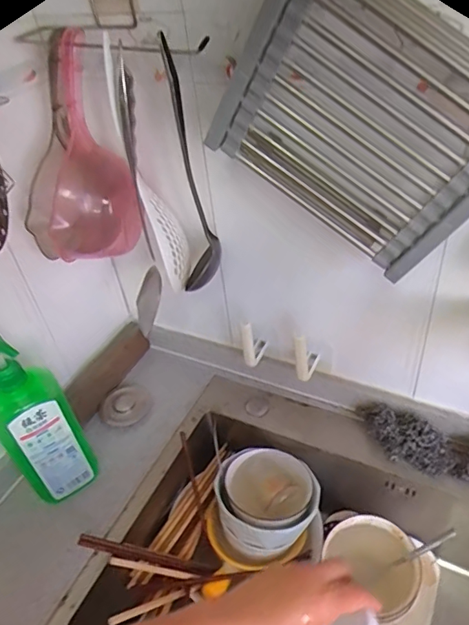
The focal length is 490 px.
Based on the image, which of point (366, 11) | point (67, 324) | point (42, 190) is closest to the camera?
point (366, 11)

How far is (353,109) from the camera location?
44.4 cm

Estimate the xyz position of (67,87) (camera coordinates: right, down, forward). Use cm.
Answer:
(-20.9, -28.1, 60.9)

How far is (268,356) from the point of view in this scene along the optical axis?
786mm

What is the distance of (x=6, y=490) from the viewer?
26.59 inches

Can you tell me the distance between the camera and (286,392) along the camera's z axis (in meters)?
0.786

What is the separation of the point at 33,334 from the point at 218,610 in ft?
1.635

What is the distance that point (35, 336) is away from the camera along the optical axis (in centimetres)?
74.8

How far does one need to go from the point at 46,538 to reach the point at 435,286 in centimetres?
58.7

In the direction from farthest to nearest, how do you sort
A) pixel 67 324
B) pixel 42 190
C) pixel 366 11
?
pixel 67 324, pixel 42 190, pixel 366 11

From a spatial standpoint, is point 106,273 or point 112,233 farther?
point 106,273

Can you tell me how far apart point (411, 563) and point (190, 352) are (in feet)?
1.498

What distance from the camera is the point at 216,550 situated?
707 mm

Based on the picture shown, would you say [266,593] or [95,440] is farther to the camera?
[95,440]

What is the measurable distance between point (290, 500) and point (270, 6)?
0.595 meters

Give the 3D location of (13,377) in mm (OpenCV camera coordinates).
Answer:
(-259, 76, 574)

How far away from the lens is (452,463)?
25.63 inches

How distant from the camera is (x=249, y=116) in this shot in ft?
1.595

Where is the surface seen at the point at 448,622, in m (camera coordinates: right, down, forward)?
(0.320, 0.465, 0.731)

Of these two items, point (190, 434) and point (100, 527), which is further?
point (190, 434)

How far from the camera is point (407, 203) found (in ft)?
1.586

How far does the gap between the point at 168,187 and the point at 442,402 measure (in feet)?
1.641

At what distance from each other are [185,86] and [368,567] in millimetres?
662
